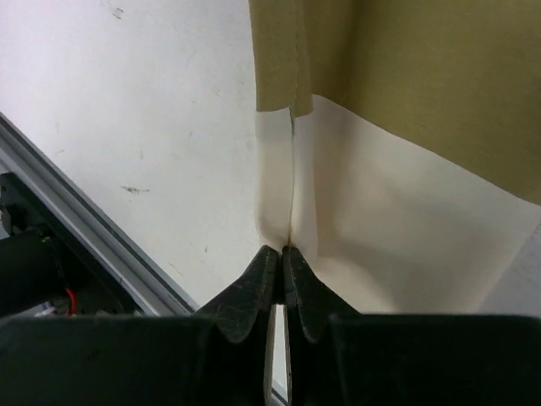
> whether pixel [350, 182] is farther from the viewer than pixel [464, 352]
yes
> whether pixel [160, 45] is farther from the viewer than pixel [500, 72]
yes
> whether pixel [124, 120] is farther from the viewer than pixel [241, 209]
yes
